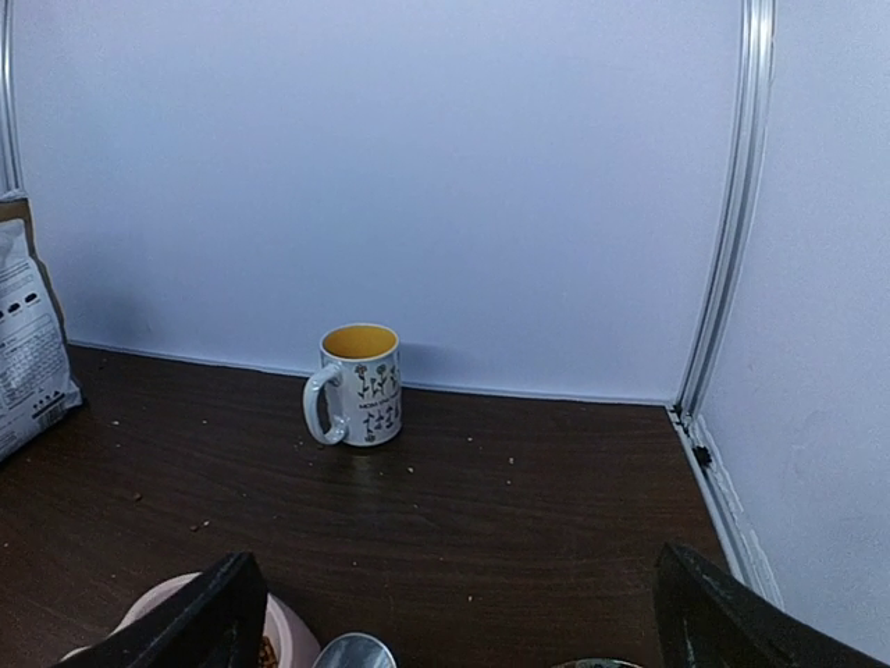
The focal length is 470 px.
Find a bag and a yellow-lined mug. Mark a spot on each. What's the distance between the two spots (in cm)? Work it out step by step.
Bag: at (42, 395), depth ~ 45.5 cm
Yellow-lined mug: at (359, 376), depth ~ 47.3 cm
Difference across the image ~ 44.9 cm
Depth difference = 47.3 - 45.5 = 1.8 cm
Straight-line distance = sqrt(difference across the image**2 + depth difference**2) = sqrt(44.9**2 + 1.8**2) = 44.9 cm
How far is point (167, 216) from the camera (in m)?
0.61
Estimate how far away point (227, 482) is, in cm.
45.5
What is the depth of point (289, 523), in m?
0.41
